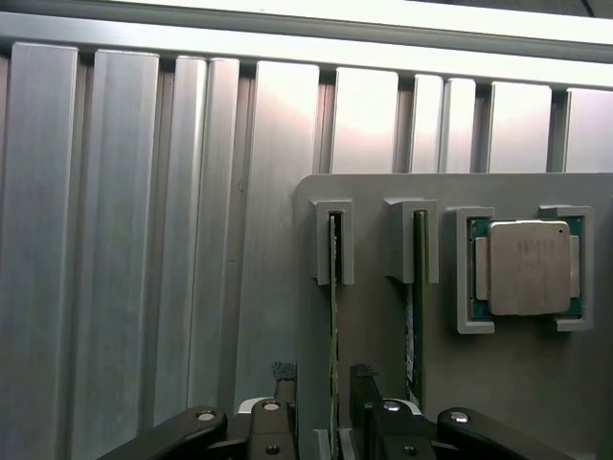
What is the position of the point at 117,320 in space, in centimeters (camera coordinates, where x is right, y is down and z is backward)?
(-9.4, 4.3, -18.8)

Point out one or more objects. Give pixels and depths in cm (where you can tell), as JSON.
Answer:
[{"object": "processor chip", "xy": [526, 265], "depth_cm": 17.0}, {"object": "ribbed metal table", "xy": [116, 240], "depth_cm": 18.7}, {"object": "grey holder", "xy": [517, 384], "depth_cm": 18.5}, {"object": "ram", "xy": [332, 306]}]

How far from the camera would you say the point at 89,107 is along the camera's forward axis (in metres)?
0.186

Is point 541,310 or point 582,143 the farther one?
point 582,143

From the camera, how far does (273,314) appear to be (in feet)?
0.619

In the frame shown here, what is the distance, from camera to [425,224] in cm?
16.0

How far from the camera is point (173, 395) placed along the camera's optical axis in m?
0.189

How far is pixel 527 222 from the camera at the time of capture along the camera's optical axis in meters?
0.170

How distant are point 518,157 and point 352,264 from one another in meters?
0.106

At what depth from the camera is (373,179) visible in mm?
183

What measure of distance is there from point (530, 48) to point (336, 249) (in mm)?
147

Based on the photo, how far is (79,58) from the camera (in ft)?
0.613

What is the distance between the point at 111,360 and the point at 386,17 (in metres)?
0.221

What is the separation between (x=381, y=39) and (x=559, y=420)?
0.211m

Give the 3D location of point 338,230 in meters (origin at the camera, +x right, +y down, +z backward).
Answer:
(0.014, -0.002, -0.163)

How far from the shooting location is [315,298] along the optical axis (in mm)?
183
